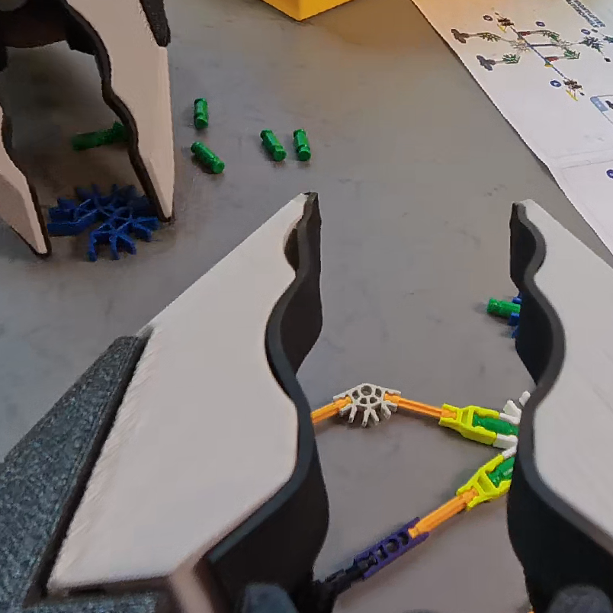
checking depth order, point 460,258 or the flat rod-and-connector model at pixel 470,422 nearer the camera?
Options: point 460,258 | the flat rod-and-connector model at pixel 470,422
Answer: the flat rod-and-connector model at pixel 470,422
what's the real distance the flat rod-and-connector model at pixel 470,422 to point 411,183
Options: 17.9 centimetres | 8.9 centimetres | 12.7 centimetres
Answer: 12.7 centimetres
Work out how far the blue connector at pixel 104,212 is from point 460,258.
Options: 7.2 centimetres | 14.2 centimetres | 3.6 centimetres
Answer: 14.2 centimetres
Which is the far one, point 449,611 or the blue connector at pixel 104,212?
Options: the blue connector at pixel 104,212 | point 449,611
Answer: the blue connector at pixel 104,212
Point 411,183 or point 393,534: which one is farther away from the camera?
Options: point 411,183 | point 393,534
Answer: point 411,183
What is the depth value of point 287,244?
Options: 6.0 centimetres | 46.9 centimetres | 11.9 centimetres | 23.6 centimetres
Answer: 11.9 centimetres
